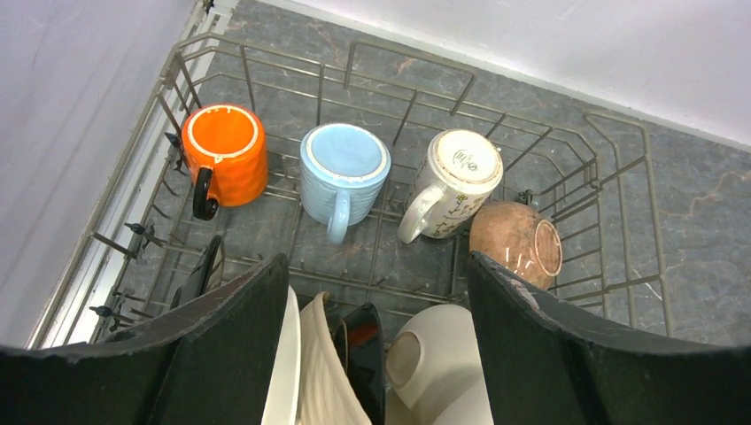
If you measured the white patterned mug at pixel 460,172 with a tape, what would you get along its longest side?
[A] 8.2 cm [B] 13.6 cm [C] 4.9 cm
[B]
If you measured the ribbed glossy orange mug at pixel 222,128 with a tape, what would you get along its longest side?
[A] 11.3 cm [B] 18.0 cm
[A]
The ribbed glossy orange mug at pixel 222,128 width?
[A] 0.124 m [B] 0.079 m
[B]
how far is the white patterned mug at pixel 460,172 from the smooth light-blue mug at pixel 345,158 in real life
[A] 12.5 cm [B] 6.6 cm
[A]
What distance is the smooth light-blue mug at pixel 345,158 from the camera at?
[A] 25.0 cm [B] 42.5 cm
[B]
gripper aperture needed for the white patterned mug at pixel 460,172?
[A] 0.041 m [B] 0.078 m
[B]
